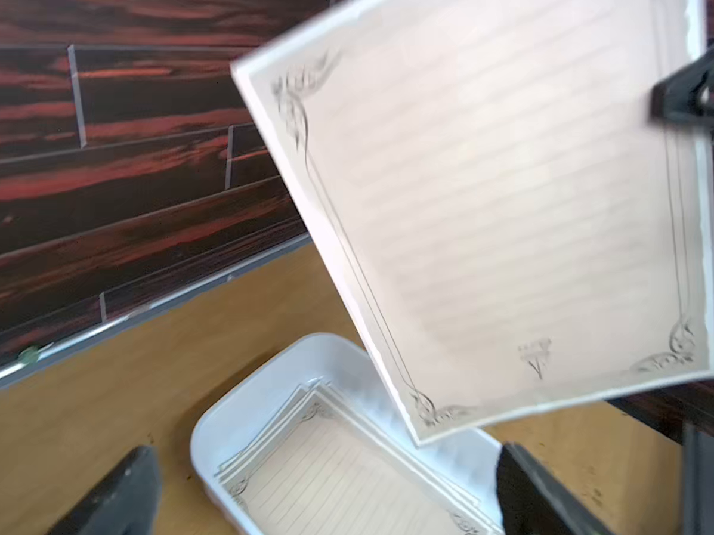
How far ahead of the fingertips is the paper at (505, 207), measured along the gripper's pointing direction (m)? Around 0.137 metres to go.
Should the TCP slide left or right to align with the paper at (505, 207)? Going by the photo, right.
